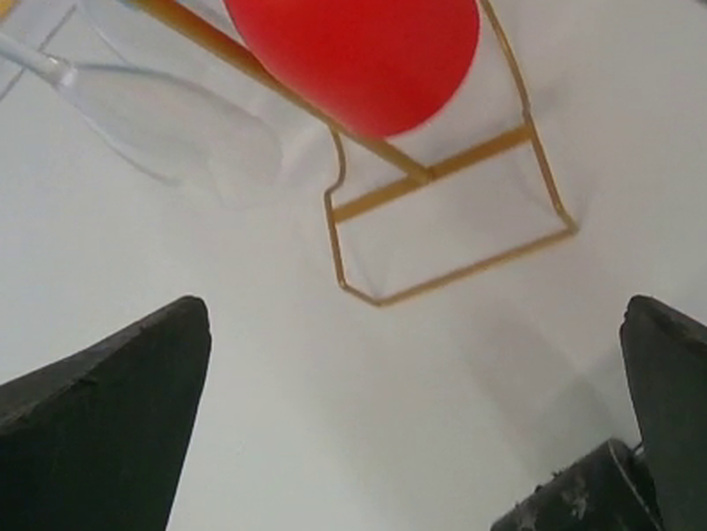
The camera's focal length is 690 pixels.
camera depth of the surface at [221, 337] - 55.9 cm
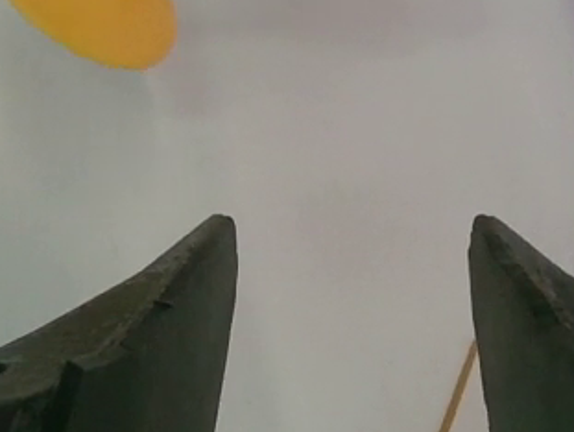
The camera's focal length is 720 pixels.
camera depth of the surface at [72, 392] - 7.0 cm
